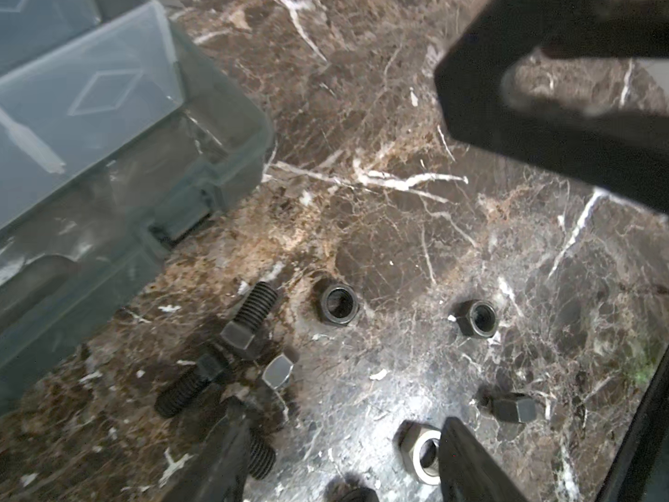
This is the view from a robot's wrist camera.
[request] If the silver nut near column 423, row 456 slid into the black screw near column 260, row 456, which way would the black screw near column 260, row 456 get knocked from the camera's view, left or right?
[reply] Left.
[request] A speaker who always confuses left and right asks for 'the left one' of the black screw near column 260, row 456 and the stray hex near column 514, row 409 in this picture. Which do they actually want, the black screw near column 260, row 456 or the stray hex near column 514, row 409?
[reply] The stray hex.
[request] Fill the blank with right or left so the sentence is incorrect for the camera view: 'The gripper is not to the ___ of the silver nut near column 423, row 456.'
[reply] Left.
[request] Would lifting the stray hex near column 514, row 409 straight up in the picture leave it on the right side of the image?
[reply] Yes.
